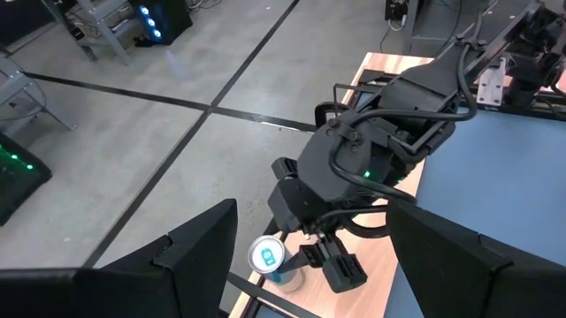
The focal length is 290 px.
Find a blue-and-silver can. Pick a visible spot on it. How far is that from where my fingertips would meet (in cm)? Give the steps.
Where the fingertips would meet: at (312, 211), depth ~ 11.0 cm
Blue-and-silver can: at (268, 254), depth ~ 39.0 cm
Forward = object depth - fingertip depth = 39.0 - 11.0 = 28.0 cm
Right of the fingertips ~ -3.4 cm
Down from the fingertips ~ 10.8 cm
Distance = sqrt(forward**2 + right**2 + down**2) = sqrt(28.0**2 + (-3.4)**2 + 10.8**2) = 30.2 cm
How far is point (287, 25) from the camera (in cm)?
287.6
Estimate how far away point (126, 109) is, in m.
2.50
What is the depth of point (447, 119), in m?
0.26
